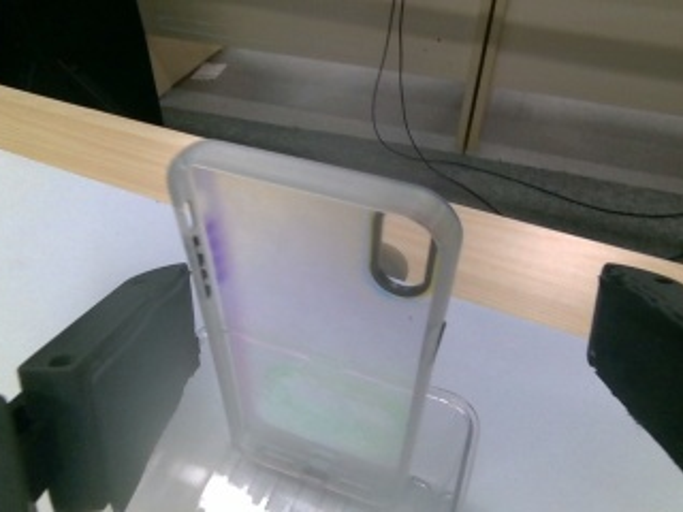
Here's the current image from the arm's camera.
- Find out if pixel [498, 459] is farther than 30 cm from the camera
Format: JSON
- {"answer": false}
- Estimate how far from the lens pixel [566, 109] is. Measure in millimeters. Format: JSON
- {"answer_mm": 1589}
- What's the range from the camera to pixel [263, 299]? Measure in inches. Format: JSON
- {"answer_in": 5.6}
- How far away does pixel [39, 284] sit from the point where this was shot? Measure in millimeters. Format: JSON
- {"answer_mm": 277}
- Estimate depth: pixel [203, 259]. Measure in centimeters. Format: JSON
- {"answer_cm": 13.6}
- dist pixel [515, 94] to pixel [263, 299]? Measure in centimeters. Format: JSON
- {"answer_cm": 169.9}
